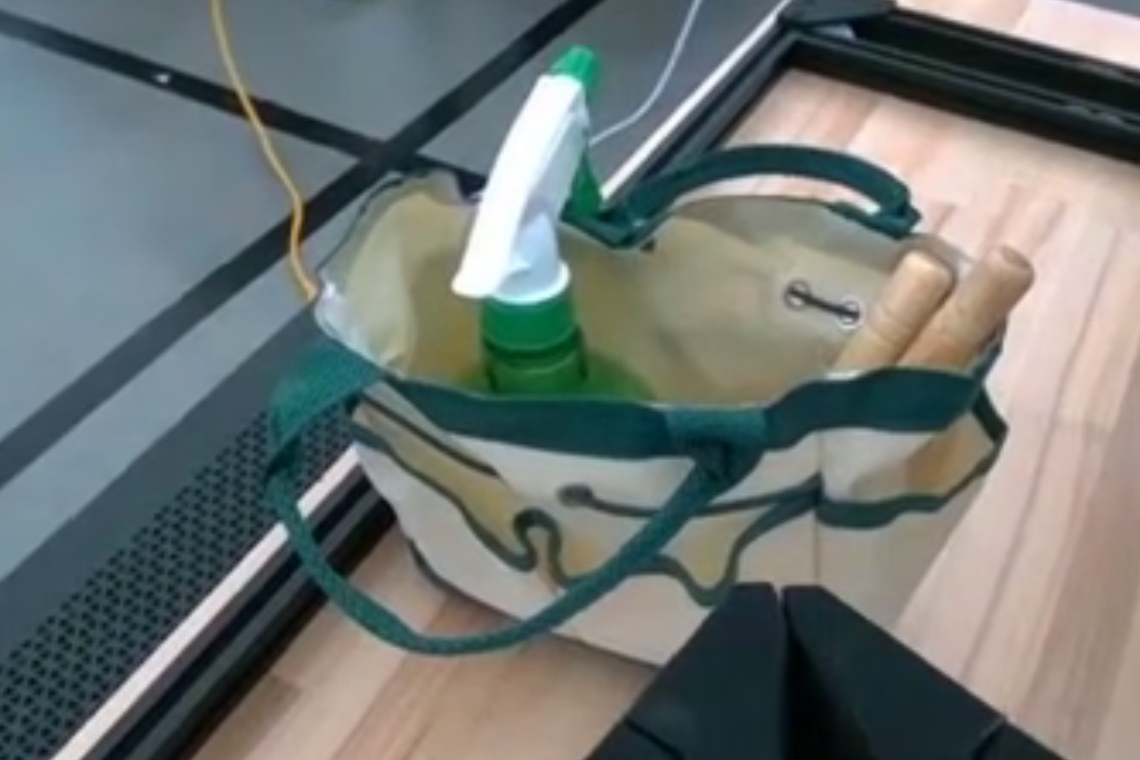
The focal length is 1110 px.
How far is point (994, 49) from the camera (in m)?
0.687
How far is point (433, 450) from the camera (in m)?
0.314
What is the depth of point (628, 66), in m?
2.326
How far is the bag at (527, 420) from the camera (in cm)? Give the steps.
True size ≈ 18.8 cm
Endpoints: (274, 445), (980, 378)
Size in pixels = √((980 − 274)² + (445 − 378)²) = 709 px
Distance from the camera = focal length × true size ÷ size in pixels = 1110 × 18.8 ÷ 709 = 29.4 cm
